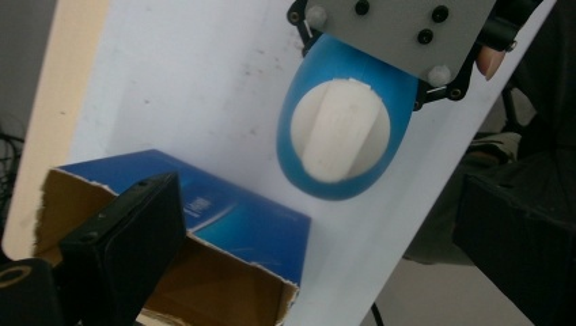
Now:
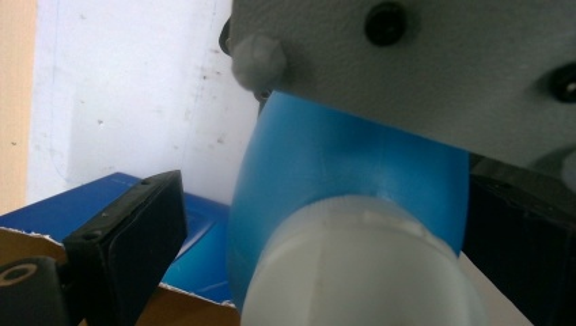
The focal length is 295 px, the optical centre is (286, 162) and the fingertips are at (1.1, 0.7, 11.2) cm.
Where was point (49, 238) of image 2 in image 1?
[107, 188]
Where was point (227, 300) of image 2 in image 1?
[255, 262]
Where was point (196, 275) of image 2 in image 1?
[228, 238]
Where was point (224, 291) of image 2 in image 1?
[251, 254]
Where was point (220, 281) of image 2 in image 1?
[248, 247]
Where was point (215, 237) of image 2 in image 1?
[240, 213]
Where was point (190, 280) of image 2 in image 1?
[224, 241]
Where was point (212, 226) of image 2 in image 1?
[237, 206]
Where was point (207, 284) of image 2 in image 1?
[238, 246]
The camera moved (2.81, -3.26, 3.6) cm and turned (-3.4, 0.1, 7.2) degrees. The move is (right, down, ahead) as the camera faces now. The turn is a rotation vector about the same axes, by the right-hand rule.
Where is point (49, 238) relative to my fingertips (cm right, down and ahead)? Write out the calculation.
Match in image 1: (107, 188)
Lens distortion: small
Without the rotation = (107, 188) rotated by (3.4, -0.1, -7.2) degrees = (111, 193)
Parallax in x = 111 − 49 = 62 px
Pixels from centre = 111 − 286 = -175 px
Depth = (focal length × move right − pixels from centre × move ahead) ÷ parallax = (295 × 2.81 − (-175) × 3.6) ÷ 62 = (828.95 − (-630)) ÷ 62 = 1458.95 ÷ 62 = 23.5 cm
Right of the camera ≈ -19.1 cm
Down from the camera ≈ 6.1 cm
From the fingertips = (right, down, depth) − fingertips = (-19.1, 6.1, 23.5) − (1.1, 0.7, 11.2) = (-20.2, 5.4, 12.3) cm
Between the fingers? no
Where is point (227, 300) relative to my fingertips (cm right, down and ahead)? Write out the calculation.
Match in image 1: (255, 262)
Lens distortion: small
Without the rotation = (255, 262) rotated by (3.4, -0.1, -7.2) degrees = (267, 246)
Parallax in y = 246 − 300 = -54 px
Pixels from centre = 246 − 162 = 84 px
Depth = (focal length × move down − pixels from centre × move ahead) ÷ parallax = (295 × (-3.26) − 84 × 3.6) ÷ (-54) = (-961.7 − 302.4) ÷ (-54) = -1264.1 ÷ (-54) = 23.4 cm
Right of the camera = (x − centre x) × depth ÷ focal length = (227 − 286) × 23.4 ÷ 295 = -4.7 cm
Down from the camera = (y − centre y) × depth ÷ focal length = (300 − 162) × 23.4 ÷ 295 = 10.9 cm
From the fingertips = (right, down, depth) − fingertips = (-4.7, 10.9, 23.4) − (1.1, 0.7, 11.2) = (-5.8, 10.2, 12.2) cm
Between the fingers? no
